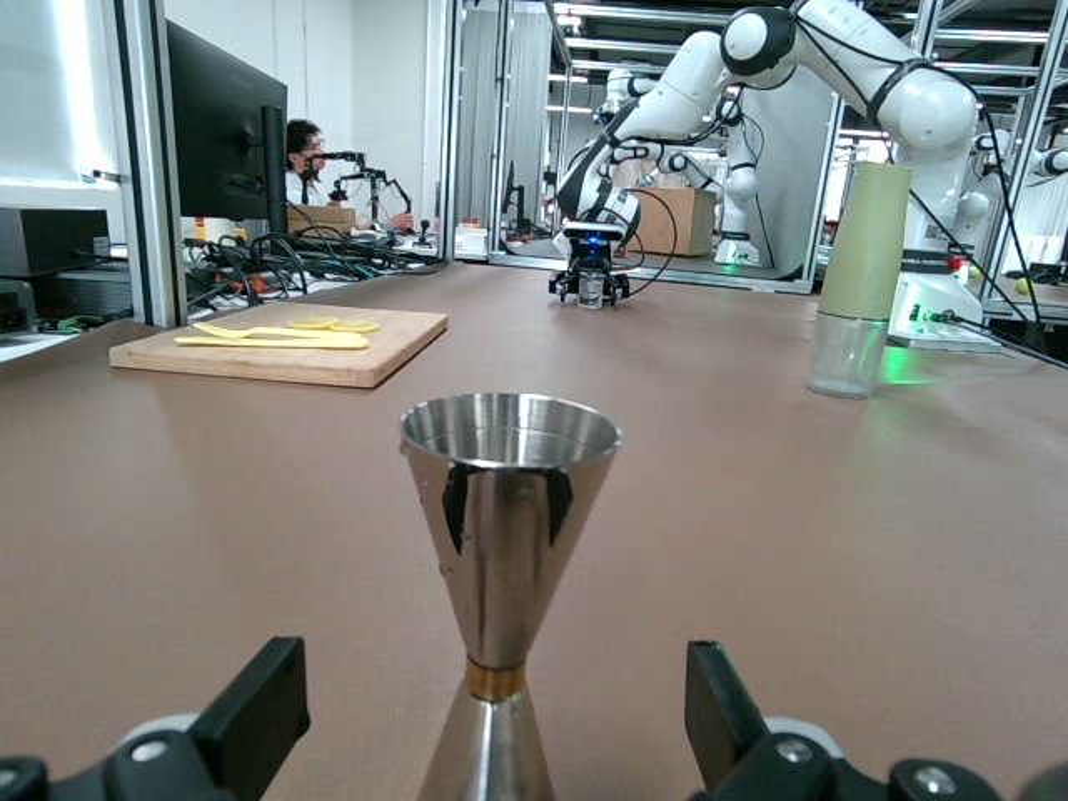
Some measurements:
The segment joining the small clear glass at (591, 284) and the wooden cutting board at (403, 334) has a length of 54.8 cm.
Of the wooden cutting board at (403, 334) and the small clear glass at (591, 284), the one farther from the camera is the small clear glass.
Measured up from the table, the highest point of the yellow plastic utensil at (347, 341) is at 2.7 cm.
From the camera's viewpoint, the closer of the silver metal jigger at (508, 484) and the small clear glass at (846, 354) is the silver metal jigger.
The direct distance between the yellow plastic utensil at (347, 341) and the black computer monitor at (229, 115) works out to 93.2 cm.
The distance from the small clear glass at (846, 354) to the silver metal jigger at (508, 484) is 62.7 cm.
